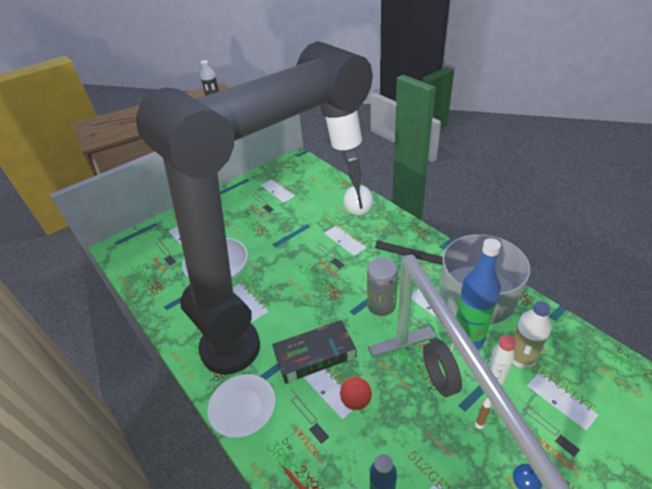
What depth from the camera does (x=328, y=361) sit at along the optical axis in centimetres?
99.2

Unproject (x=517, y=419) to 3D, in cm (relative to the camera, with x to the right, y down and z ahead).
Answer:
(26.3, 23.9, 60.0)

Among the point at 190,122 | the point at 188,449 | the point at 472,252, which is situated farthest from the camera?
the point at 188,449

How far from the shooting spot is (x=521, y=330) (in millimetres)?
912

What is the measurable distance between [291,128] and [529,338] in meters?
1.107

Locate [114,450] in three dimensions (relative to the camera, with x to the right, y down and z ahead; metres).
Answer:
(-0.623, 0.608, 1.331)

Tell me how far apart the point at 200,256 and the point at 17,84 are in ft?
6.424

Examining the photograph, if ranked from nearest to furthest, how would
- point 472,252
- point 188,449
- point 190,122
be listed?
1. point 190,122
2. point 472,252
3. point 188,449

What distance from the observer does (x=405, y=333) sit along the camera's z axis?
3.265 ft

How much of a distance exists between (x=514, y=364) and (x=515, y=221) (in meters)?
1.601

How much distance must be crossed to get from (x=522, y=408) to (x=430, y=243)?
51.9 centimetres

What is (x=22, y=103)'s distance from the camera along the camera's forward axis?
2.211 m

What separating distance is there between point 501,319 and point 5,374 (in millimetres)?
1017

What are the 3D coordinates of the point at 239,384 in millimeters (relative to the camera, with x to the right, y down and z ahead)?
(-190, 308, 985)

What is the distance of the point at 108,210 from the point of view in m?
1.360

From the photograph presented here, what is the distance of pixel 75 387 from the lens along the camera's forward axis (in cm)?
135.6

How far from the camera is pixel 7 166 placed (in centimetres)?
230.1

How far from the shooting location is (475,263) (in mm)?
1190

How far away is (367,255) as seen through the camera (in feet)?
4.153

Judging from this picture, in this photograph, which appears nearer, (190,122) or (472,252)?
(190,122)

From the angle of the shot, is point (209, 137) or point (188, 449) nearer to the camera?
point (209, 137)

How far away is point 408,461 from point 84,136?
177.3cm
